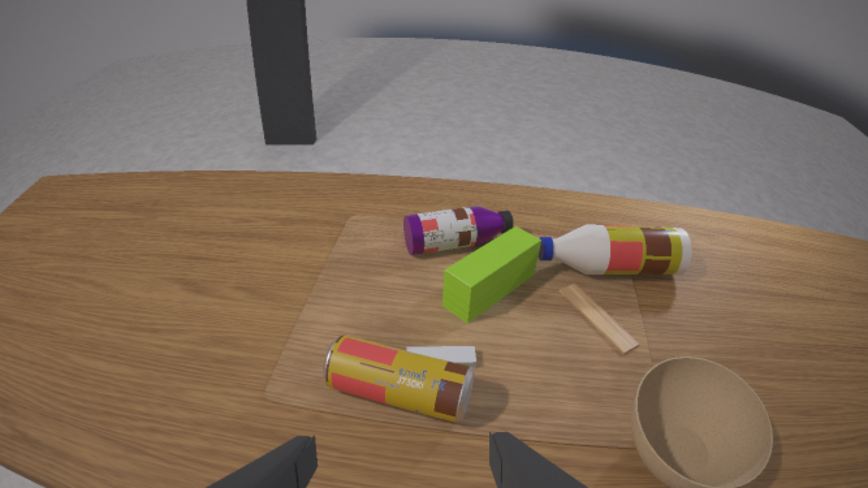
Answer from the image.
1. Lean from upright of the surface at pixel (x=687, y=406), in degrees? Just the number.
48
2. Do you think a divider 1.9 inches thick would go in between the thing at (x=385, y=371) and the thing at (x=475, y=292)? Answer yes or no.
Yes.
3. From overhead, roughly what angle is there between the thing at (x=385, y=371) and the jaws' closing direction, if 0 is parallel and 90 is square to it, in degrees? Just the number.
18
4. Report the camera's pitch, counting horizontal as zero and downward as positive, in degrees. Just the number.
36
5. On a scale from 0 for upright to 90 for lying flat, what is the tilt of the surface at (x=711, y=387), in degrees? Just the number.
25
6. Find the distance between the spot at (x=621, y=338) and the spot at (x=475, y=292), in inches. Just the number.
7.0
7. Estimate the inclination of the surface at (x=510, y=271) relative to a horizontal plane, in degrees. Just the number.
90
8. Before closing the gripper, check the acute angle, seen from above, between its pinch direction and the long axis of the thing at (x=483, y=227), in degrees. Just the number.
14
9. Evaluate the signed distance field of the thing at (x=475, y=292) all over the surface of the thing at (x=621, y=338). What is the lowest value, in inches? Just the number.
1.6
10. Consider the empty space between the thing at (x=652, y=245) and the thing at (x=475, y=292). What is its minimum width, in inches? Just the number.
0.2
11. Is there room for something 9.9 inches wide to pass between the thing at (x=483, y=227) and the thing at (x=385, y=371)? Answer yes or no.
No.
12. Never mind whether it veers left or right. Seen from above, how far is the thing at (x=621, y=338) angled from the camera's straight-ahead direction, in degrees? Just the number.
30
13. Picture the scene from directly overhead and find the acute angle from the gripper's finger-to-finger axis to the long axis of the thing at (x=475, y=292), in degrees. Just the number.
43
